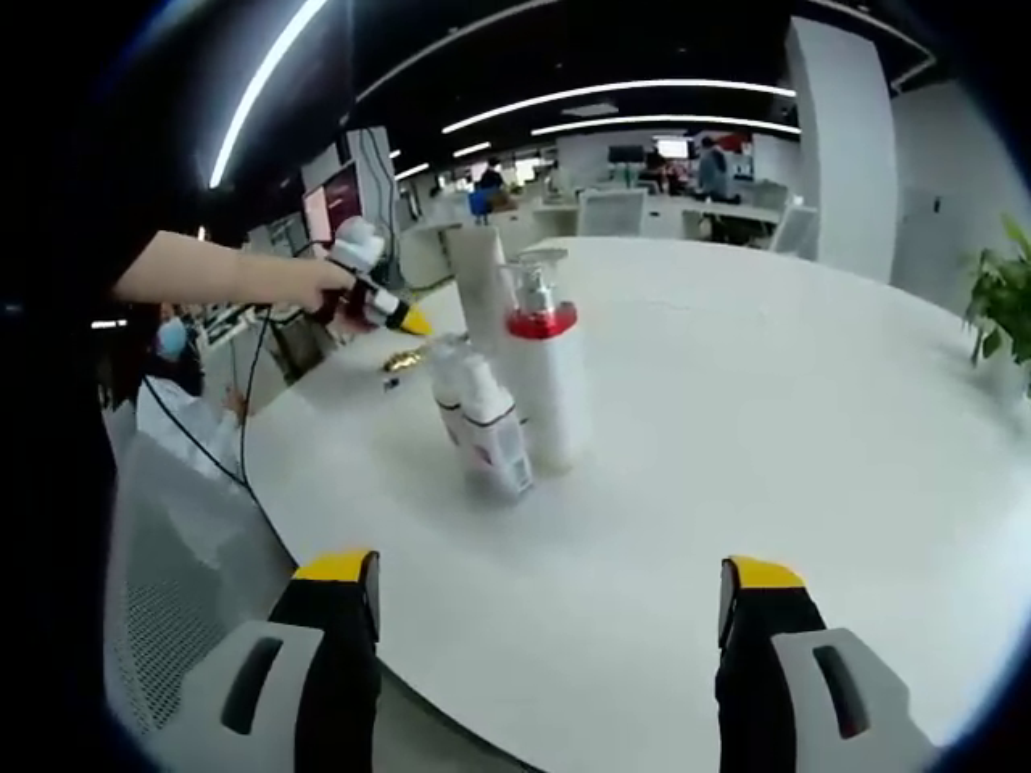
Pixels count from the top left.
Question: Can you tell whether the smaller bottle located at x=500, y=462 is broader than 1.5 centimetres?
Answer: yes

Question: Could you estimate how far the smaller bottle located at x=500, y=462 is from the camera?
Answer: 225 millimetres or so.

